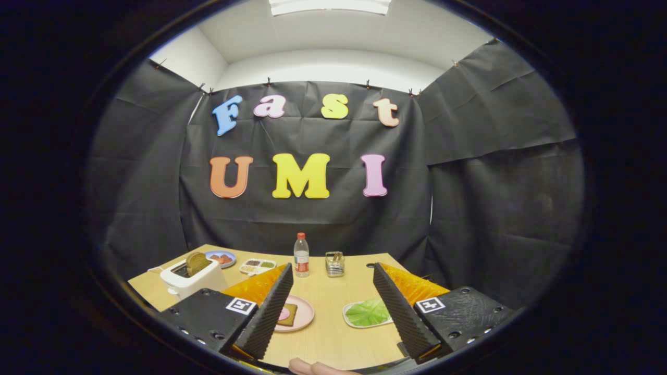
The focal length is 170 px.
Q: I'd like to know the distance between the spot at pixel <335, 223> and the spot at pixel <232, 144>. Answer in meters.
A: 0.940 m.
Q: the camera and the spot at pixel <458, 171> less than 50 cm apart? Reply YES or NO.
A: NO.
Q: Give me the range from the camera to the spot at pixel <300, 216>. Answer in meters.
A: 1.011 m.
